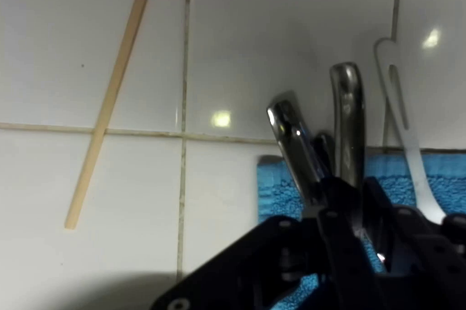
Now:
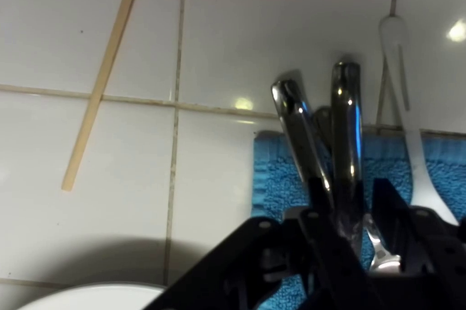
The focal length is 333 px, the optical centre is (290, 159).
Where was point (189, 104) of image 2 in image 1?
[197, 134]
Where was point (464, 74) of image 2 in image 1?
[457, 93]
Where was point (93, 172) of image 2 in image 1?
[99, 208]
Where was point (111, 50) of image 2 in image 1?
[114, 84]
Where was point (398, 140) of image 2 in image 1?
[399, 158]
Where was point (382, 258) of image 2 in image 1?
hidden
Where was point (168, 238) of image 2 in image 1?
[179, 271]
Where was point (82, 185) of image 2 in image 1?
[87, 222]
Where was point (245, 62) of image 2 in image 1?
[249, 90]
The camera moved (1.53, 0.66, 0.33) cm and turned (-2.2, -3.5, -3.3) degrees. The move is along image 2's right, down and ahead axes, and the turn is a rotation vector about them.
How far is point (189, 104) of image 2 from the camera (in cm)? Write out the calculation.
In image 1: (197, 134)
Lens distortion: small
Without the rotation = (197, 134) rotated by (2.2, 3.5, 3.3) degrees = (220, 117)
Shift in x = 220 - 189 = 31 px
Pixels from centre = 220 - 290 = -70 px
Depth = (focal length * move right - pixels from centre * move ahead) / shift = (333 * 1.53 - (-70) * 0.33) / 31 = (509.49 - (-23.1)) / 31 = 532.59 / 31 = 17.2 cm
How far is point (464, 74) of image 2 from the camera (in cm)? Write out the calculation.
In image 1: (457, 93)
Lens distortion: small
Without the rotation = (457, 93) rotated by (2.2, 3.5, 3.3) degrees = (489, 88)
Shift in x = 489 - 464 = 25 px
Pixels from centre = 489 - 290 = 199 px
Depth = (focal length * move right - pixels from centre * move ahead) / shift = (333 * 1.53 - 199 * 0.33) / 25 = (509.49 - 65.67) / 25 = 443.82 / 25 = 17.8 cm
